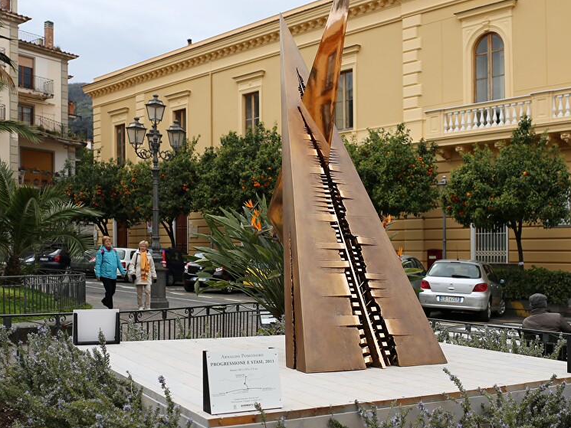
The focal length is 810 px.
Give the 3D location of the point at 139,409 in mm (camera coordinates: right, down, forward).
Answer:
(-855, 1150, 4934)

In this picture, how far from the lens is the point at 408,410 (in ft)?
15.3

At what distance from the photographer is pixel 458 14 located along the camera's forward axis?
22.8 metres

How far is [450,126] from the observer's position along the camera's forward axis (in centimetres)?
2224

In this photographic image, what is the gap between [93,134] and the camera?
4147 centimetres

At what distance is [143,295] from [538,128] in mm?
10272

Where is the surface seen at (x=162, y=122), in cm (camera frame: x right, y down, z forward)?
(-543, -406, 3631)

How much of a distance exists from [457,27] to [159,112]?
1005 cm

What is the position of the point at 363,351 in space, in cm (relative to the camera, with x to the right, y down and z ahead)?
(59, 103, 605)

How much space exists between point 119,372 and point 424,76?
1944 centimetres

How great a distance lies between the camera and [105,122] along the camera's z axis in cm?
4004

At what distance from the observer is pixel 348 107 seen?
88.7ft

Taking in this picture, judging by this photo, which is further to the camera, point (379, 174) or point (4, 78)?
point (4, 78)

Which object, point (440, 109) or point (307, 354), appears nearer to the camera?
point (307, 354)

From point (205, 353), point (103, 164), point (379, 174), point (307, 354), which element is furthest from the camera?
point (103, 164)

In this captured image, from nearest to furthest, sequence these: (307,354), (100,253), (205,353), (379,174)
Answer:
(205,353)
(307,354)
(100,253)
(379,174)

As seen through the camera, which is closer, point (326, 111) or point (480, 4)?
point (326, 111)

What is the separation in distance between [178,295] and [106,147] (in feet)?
59.8

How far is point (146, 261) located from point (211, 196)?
31.9ft

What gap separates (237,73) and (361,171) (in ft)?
36.7

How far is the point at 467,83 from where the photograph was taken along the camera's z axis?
74.4ft

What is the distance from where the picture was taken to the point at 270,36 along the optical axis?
2951 cm

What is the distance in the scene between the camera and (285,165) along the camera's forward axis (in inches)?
275
